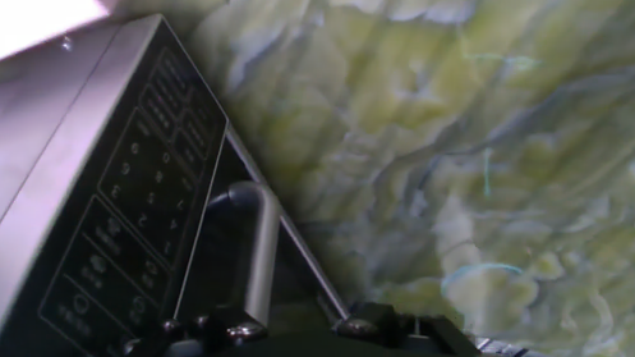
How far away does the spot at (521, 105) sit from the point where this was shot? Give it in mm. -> 367 millimetres.
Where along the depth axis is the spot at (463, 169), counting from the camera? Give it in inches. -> About 16.1 inches.
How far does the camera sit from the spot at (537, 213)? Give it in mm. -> Roughly 435 millimetres from the viewpoint.
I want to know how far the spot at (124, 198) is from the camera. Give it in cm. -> It's 23.9 centimetres away.
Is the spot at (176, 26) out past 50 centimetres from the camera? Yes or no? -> no
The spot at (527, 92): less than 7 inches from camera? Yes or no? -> no
